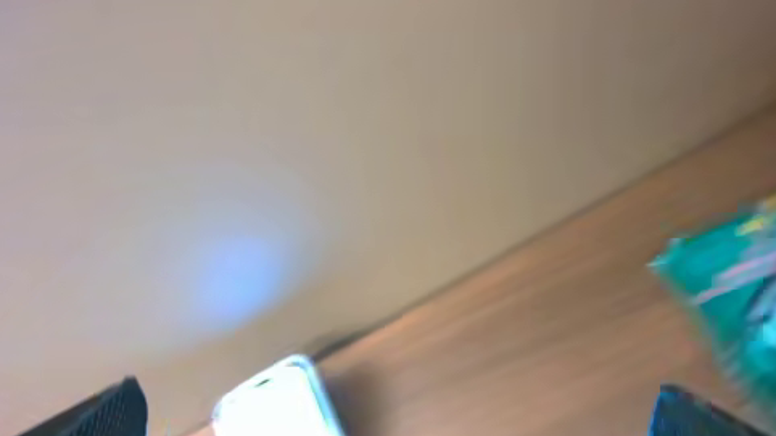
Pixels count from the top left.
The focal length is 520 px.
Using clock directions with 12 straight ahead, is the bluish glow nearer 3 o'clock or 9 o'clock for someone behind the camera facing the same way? 9 o'clock
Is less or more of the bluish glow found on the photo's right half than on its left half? less
